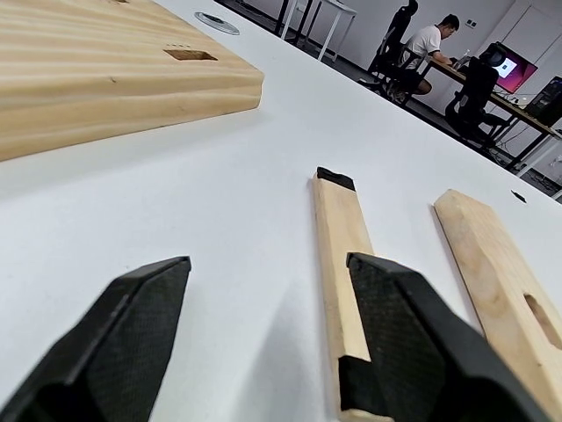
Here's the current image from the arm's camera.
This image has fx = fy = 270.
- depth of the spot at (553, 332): 0.15 m
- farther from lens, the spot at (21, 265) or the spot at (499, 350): the spot at (499, 350)
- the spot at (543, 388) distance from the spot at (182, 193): 0.20 m
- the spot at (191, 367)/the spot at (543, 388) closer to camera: the spot at (191, 367)
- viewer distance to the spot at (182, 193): 0.15 m
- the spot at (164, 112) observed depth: 0.17 m
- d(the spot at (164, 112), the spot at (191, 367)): 0.16 m
